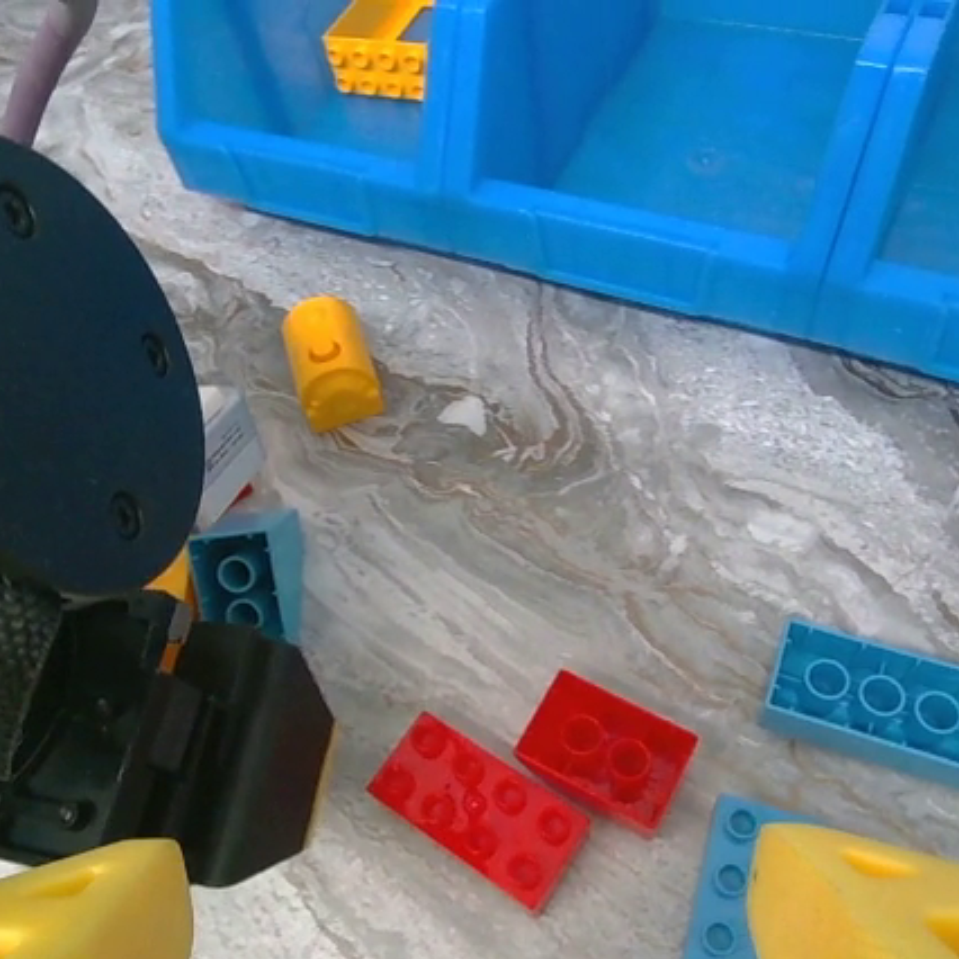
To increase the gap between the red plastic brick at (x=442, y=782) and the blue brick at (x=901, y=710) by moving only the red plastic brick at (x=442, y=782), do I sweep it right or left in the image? Left
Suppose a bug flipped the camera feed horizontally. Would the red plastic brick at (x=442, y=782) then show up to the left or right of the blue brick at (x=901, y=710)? Right
